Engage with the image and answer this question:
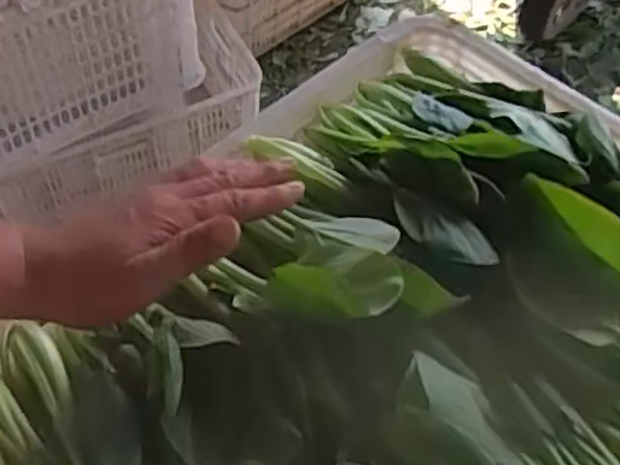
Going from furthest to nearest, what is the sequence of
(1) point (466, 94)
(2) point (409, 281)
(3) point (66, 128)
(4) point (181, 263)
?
(3) point (66, 128)
(1) point (466, 94)
(2) point (409, 281)
(4) point (181, 263)

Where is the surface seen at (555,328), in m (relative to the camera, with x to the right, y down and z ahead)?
(0.149, 0.057, 0.486)

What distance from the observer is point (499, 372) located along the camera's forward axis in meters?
0.469

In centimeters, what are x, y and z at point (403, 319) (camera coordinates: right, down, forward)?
(5.6, 5.2, 47.8)

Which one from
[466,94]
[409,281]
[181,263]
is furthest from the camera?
[466,94]

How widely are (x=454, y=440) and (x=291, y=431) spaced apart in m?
0.090

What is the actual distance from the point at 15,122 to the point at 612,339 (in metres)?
1.006

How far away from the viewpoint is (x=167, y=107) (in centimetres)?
138.8

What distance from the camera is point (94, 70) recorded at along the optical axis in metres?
1.251

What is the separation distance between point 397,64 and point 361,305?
30.0 centimetres

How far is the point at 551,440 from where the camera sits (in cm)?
46.4

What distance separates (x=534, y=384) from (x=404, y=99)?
25.7 centimetres

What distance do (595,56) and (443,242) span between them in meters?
1.705

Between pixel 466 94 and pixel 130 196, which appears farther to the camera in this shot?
pixel 466 94

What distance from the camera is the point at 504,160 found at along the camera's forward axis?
0.538 metres

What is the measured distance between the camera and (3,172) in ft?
4.097

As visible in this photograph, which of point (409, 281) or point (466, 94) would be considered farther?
point (466, 94)

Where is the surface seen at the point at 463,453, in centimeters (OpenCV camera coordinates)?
(8.4, 12.0, 44.0)

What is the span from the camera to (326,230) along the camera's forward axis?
0.528 m

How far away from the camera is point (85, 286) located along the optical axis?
43.6cm

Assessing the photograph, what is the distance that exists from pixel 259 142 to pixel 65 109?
0.795m

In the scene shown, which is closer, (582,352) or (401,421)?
(401,421)

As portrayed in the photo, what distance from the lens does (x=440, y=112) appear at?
60.5cm
